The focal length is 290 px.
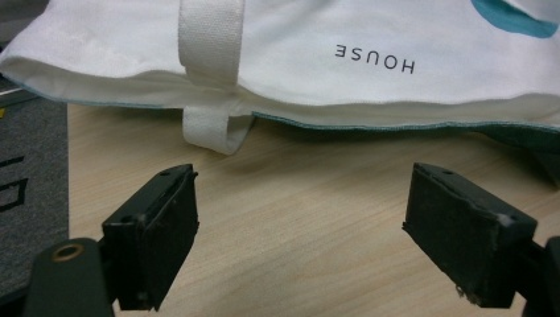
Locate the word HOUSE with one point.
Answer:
[375, 60]

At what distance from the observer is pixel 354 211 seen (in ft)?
0.51

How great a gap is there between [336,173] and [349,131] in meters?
0.04

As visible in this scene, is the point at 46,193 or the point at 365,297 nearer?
the point at 365,297

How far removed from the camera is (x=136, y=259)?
0.07 m

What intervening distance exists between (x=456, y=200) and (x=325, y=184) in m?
0.09

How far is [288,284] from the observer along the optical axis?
134 millimetres

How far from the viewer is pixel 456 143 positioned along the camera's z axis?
0.599 ft

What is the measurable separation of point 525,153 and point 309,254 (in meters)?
0.15

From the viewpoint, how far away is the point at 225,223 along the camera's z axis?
0.494 ft

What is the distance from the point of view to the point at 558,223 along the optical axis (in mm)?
153

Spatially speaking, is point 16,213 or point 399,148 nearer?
point 399,148

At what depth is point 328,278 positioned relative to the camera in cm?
13.6

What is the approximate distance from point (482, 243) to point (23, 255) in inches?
45.66

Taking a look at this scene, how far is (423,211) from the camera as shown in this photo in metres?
0.09

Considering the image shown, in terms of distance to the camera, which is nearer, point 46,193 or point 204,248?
point 204,248

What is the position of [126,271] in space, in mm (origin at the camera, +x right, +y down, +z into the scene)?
(-35, 26, 65)

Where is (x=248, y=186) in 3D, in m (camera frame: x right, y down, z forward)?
(-0.018, 0.016, 0.163)
